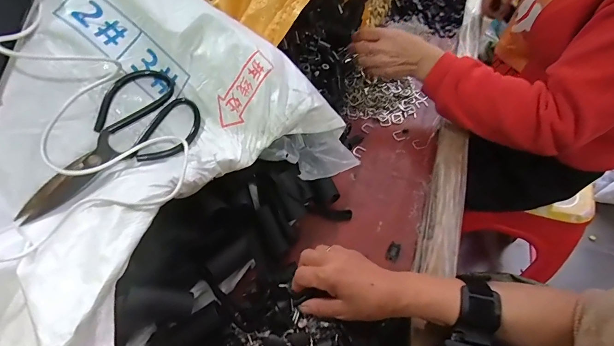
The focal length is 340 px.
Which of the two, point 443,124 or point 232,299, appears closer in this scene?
point 232,299

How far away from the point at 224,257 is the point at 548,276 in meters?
0.74

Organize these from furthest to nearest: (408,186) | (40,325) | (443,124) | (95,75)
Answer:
(443,124) → (408,186) → (95,75) → (40,325)

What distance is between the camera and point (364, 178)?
1.692 ft

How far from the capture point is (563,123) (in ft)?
1.43

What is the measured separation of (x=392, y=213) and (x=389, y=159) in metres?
0.10

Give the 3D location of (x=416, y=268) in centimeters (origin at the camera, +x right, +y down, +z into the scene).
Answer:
(13.3, 11.6, 42.2)

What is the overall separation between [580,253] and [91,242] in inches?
59.55

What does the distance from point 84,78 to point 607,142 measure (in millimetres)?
693

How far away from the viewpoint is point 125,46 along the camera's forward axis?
39.1cm

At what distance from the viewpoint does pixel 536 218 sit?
72.8cm

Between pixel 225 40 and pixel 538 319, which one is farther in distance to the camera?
pixel 225 40

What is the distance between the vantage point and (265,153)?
0.42 m

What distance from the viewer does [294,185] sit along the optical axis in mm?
438

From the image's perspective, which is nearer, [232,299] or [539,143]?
[232,299]

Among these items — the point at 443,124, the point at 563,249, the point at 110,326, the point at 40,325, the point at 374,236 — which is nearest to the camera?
the point at 40,325

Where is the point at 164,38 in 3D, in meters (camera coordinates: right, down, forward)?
(-0.165, -0.155, 0.399)

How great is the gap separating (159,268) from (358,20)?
0.54 meters

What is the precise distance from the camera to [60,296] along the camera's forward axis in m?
0.25

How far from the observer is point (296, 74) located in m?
0.44

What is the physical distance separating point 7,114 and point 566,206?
3.028ft

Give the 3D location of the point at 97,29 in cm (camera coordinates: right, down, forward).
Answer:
(-23.1, -15.8, 38.0)

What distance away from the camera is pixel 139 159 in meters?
0.39
